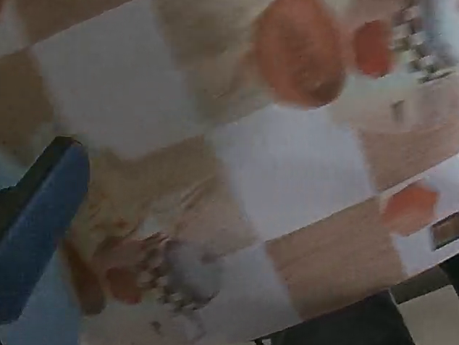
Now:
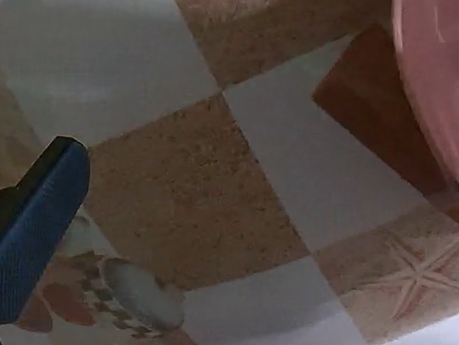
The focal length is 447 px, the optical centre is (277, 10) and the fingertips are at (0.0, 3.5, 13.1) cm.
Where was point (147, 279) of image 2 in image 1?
[452, 2]
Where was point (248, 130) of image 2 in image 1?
out of view
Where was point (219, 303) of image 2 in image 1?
out of view
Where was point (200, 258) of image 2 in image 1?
out of view
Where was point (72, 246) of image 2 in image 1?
out of view
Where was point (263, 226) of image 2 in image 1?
out of view
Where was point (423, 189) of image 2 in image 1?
out of view
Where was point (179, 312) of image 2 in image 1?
out of view
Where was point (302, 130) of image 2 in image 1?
out of view
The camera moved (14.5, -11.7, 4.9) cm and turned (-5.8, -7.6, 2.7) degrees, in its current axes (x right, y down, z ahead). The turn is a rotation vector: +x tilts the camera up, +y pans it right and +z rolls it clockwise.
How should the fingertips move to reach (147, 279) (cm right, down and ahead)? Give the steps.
In image 1: (452, 2)
Lens distortion: too large to triangulate
Estimated depth ≈ 12.6 cm
Right of the camera ≈ -4.4 cm
Down from the camera ≈ 9.1 cm
Offset = (right, down, depth) − fingertips = (-4.4, 9.1, 12.6) − (0.0, 3.5, 13.1) = (-4.4, 5.6, -0.5) cm
Between the fingers? no
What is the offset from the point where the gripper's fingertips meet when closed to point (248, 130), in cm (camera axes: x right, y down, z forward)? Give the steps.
In image 1: out of view, so can't triangulate
Estimated depth ≈ 11.6 cm
Right of the camera = (x − centre x) × depth / focal length = (248 − 277) × 11.6 / 447 = -0.8 cm
Down from the camera = (y − centre y) × depth / focal length = (130 − 10) × 11.6 / 447 = 3.1 cm
Offset = (right, down, depth) − fingertips = (-0.8, 3.1, 11.6) − (0.0, 3.5, 13.1) = (-0.8, -0.4, -1.5) cm
Between the fingers? yes
